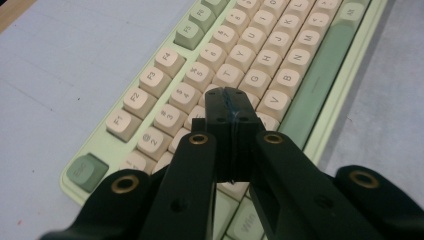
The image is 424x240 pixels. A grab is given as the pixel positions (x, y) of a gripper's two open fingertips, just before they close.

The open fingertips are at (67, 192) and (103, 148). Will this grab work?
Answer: Yes

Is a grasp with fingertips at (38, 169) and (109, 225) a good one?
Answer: No

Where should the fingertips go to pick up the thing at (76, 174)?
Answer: [[54, 149], [126, 197]]

